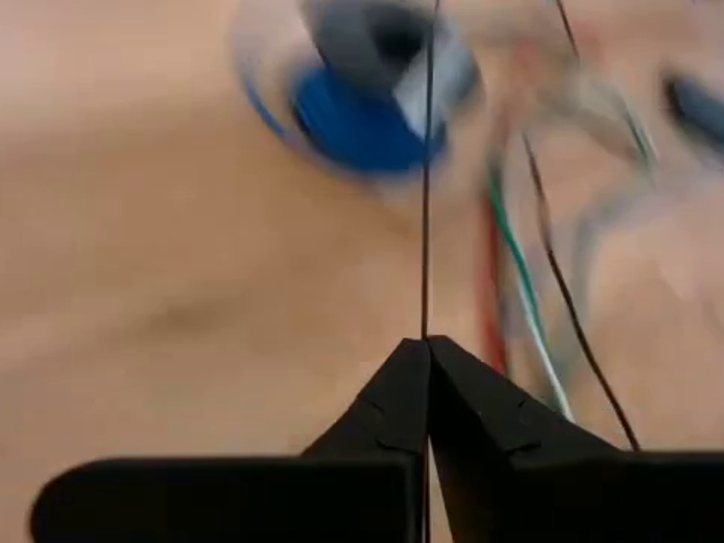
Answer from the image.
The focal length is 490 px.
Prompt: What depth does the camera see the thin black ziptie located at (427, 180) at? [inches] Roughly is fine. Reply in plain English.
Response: Seen from the camera, the thin black ziptie located at (427, 180) lies at a depth of 8 inches.

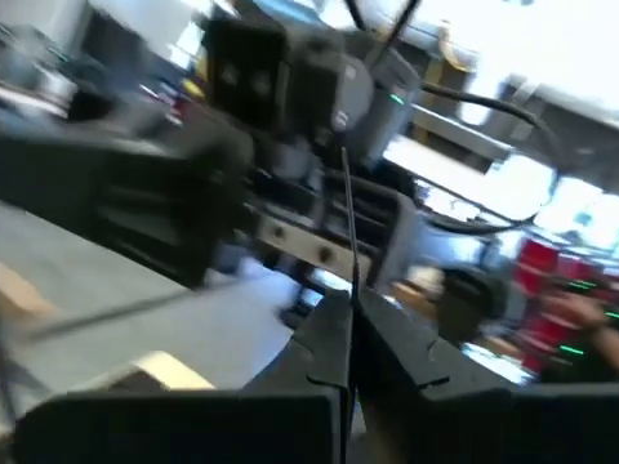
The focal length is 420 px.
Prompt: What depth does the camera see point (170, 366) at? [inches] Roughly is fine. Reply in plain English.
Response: Seen from the camera, point (170, 366) lies at a depth of 30 inches.

